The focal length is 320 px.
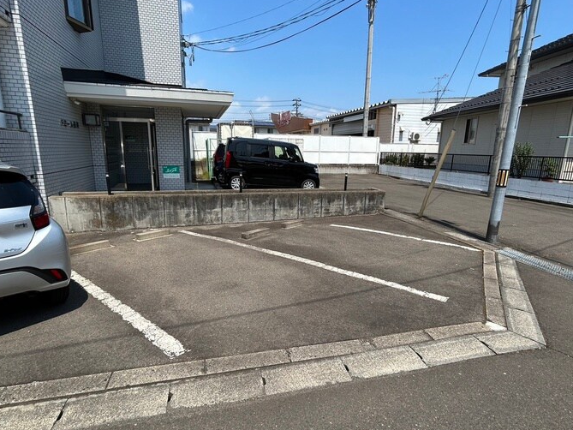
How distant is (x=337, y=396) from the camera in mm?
2328

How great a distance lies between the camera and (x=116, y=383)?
2404 millimetres

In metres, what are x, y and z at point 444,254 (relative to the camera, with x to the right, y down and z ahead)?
(2.73, 0.69, 5.50)

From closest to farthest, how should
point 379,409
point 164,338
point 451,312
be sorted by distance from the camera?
point 379,409 → point 164,338 → point 451,312

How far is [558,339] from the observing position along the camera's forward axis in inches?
121

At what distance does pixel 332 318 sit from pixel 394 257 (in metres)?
2.36

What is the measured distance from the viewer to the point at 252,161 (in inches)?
420

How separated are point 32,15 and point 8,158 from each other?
308 cm

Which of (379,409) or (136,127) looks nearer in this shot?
(379,409)

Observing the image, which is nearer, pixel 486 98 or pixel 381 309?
pixel 381 309

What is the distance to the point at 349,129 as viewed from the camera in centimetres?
3234

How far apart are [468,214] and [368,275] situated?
6317 millimetres

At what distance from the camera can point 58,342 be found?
287 cm

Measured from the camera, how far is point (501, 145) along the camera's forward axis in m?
11.7

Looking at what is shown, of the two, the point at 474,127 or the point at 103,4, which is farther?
the point at 474,127

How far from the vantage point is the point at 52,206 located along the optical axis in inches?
246

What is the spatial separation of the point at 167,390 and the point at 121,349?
0.73 m

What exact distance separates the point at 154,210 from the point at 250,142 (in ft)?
16.1

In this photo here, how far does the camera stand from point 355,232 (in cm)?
681

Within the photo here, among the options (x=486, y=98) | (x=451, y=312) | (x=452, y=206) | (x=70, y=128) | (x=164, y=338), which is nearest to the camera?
(x=164, y=338)

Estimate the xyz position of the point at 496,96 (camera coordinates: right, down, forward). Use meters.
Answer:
(11.43, -6.46, 17.38)

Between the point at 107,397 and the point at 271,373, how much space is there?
118 cm

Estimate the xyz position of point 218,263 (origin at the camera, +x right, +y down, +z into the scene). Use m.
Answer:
(-1.02, 0.73, 4.87)
